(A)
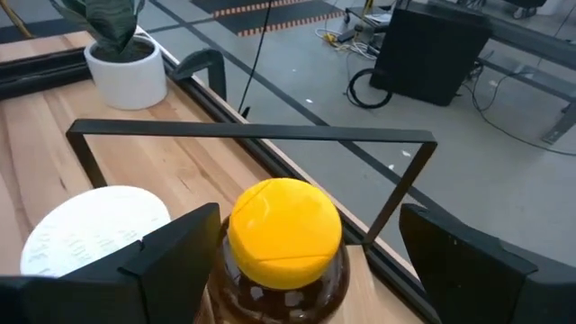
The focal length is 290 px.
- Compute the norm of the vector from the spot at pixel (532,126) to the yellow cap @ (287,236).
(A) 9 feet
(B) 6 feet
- (A)
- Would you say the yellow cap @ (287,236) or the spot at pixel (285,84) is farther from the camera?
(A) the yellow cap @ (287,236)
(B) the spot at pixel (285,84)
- (B)
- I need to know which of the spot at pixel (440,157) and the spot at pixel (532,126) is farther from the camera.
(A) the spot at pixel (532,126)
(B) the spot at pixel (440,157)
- (A)
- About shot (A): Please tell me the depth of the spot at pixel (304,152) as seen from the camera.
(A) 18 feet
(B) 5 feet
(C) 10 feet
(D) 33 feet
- (B)
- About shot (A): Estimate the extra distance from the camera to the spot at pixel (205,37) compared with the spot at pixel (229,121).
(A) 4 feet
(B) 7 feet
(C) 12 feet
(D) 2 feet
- (B)
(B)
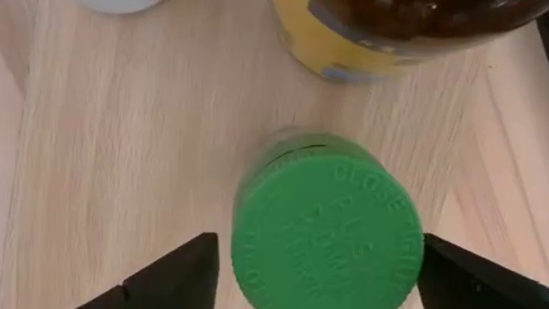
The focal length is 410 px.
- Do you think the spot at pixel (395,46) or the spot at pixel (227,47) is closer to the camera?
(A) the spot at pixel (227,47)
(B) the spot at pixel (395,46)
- (B)
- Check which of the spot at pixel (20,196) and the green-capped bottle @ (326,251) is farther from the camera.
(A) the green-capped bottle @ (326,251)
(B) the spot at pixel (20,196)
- (B)
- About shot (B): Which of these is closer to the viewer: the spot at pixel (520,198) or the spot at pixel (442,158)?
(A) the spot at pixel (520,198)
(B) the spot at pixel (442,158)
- (B)
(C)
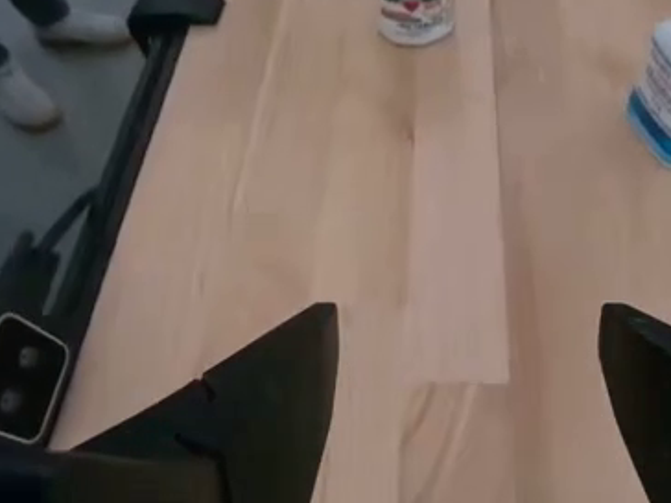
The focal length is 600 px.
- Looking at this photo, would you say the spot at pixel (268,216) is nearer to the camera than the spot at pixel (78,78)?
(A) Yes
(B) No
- (A)
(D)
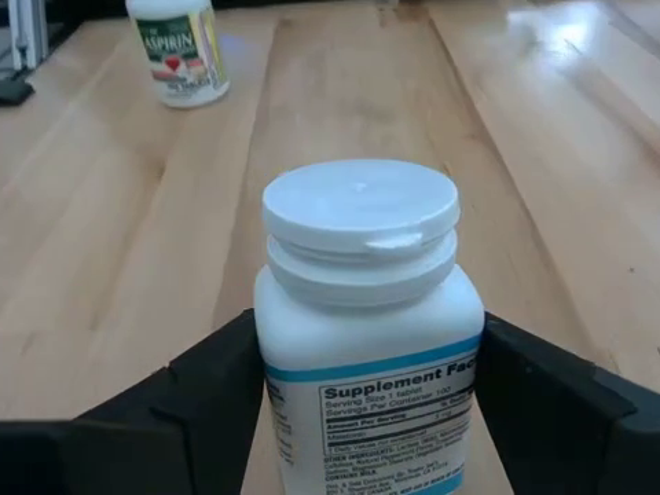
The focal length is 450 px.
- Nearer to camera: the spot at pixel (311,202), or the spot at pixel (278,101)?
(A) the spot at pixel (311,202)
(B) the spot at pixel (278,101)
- (A)
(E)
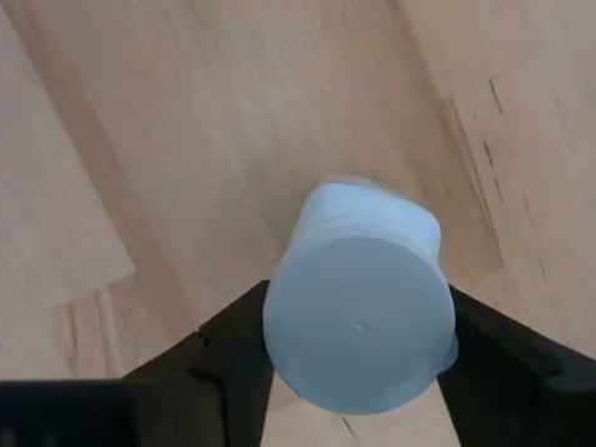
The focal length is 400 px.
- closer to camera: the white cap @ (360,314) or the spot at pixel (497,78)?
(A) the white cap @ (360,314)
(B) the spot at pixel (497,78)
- (A)
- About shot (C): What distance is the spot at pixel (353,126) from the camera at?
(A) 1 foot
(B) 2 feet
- (A)
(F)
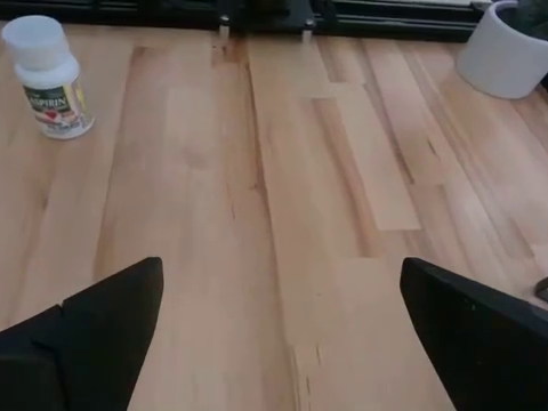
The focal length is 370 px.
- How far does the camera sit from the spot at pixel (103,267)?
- 1 foot
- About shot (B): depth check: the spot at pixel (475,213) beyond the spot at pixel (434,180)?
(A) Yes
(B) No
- (A)
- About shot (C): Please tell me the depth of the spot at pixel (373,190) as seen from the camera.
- 1 foot
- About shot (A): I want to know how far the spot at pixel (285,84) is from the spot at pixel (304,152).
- 2 feet
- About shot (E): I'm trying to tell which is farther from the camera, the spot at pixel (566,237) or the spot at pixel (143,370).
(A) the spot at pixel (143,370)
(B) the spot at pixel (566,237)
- (B)
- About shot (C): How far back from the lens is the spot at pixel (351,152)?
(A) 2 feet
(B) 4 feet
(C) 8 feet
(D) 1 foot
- (D)
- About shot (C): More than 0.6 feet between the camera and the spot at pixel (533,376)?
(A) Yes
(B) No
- (A)
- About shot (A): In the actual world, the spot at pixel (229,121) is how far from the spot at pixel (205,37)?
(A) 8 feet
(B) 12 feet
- (A)
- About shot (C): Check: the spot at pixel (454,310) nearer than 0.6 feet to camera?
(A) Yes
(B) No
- (B)
